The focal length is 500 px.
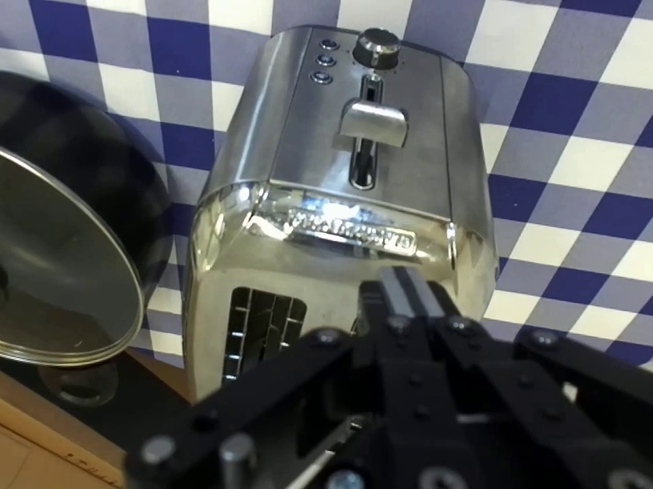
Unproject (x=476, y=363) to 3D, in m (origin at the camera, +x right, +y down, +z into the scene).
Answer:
(0.033, 0.026, 0.113)

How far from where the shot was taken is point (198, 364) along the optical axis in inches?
10.98

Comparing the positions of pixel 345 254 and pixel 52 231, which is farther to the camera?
pixel 52 231

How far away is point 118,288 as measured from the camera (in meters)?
0.435

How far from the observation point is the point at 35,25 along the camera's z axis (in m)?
0.361

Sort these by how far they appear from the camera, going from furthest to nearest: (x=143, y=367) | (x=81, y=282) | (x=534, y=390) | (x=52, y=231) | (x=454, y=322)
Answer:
(x=143, y=367), (x=81, y=282), (x=52, y=231), (x=454, y=322), (x=534, y=390)

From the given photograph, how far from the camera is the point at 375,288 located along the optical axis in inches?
6.34

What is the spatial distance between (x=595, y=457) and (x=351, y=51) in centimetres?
26.2

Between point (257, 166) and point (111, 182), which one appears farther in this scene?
point (111, 182)

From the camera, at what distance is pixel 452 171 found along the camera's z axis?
9.70 inches

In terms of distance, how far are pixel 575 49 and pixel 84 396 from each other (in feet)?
1.690

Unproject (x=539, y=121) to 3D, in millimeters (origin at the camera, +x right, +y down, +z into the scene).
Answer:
(152, -88, 363)

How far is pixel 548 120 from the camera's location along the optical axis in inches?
14.27

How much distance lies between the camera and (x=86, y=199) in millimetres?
333

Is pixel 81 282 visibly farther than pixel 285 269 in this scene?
Yes

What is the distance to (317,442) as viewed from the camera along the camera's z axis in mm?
117

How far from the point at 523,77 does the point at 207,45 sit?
0.724ft

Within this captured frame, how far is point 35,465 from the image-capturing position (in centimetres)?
81.2

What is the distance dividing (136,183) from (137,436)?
0.681 m

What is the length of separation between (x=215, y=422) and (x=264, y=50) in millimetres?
281

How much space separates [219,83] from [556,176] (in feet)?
0.877

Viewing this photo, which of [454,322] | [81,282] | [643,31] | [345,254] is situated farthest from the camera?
[81,282]

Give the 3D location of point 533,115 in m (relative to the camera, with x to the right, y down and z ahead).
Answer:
(0.147, -0.092, 0.361)
